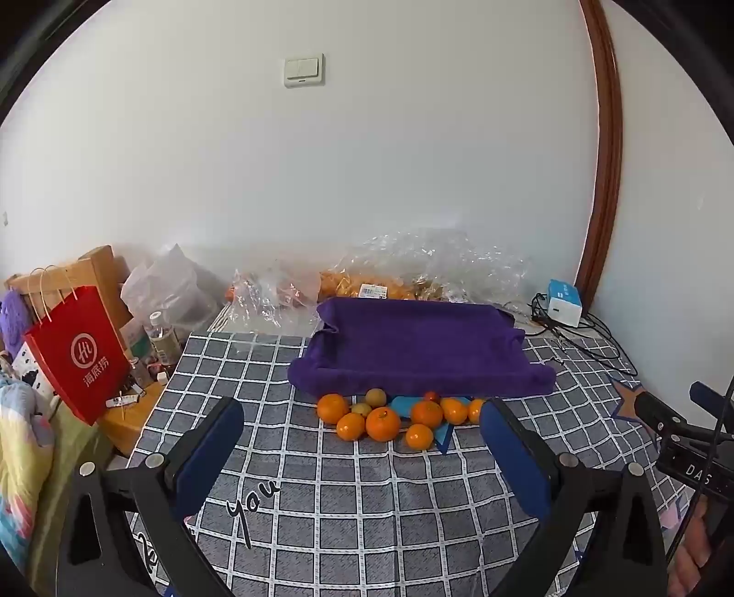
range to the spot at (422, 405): 0.33 m
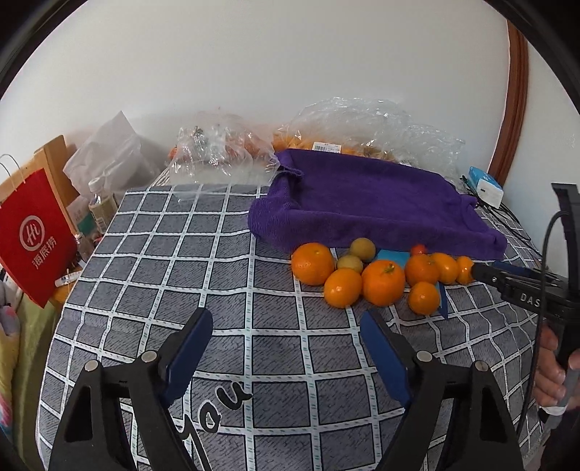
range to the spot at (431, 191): 0.37 m
